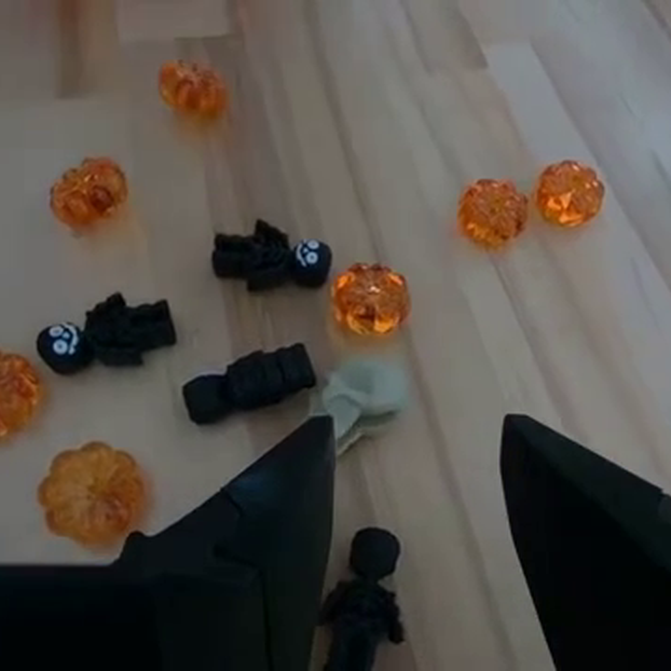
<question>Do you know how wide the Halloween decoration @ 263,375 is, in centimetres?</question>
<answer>1.4</answer>
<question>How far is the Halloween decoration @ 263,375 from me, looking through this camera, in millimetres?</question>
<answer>158</answer>
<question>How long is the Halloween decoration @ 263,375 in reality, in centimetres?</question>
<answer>3.4</answer>
